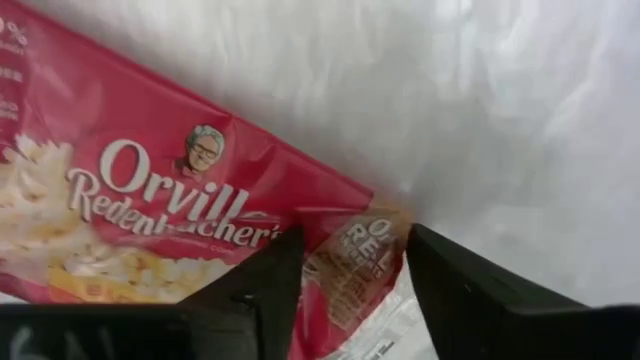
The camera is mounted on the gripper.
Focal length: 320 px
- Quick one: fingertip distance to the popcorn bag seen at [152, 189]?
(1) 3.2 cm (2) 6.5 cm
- (2) 6.5 cm
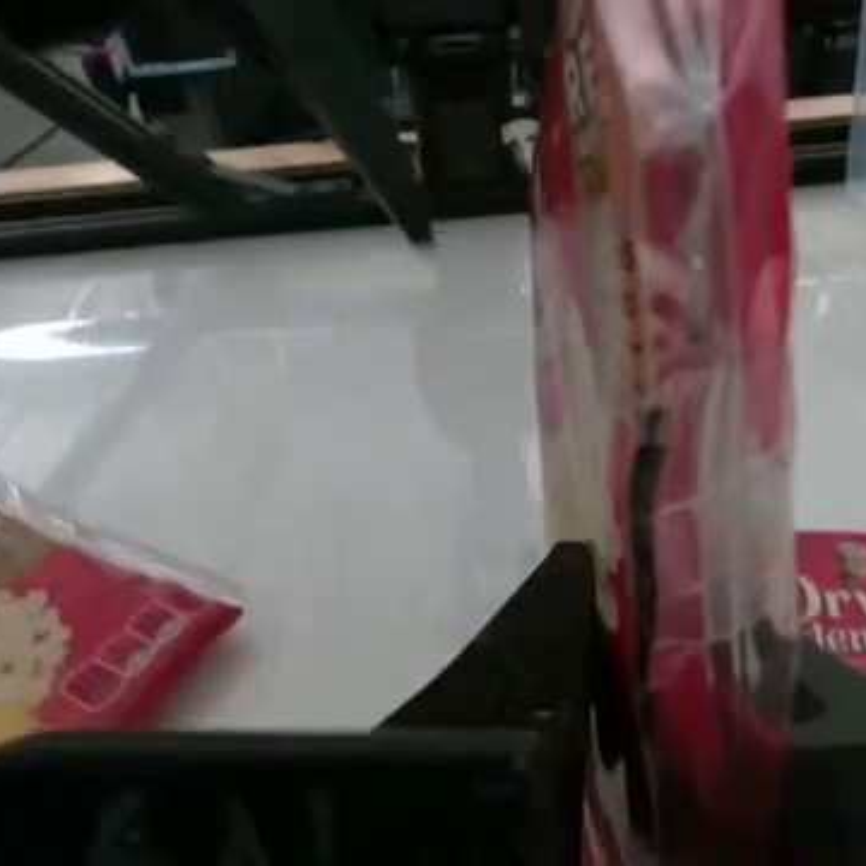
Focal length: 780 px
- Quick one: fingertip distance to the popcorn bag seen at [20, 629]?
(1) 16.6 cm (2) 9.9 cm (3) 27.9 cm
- (1) 16.6 cm
